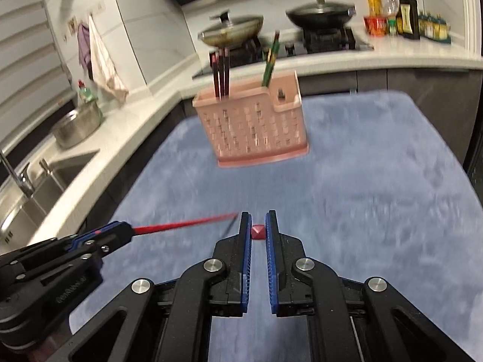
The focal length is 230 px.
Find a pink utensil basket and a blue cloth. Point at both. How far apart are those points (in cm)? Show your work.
Pink utensil basket: at (256, 125), depth ≈ 40.7 cm
Blue cloth: at (380, 198), depth ≈ 31.5 cm
Difference in the image plane ≈ 22.1 cm
Depth difference = 40.7 − 31.5 = 9.2 cm
Distance = √(difference in the image plane² + depth difference²) = √(22.1² + 9.2²) = 23.9 cm
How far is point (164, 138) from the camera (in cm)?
76.8
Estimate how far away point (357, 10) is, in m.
1.027
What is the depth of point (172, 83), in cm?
97.1
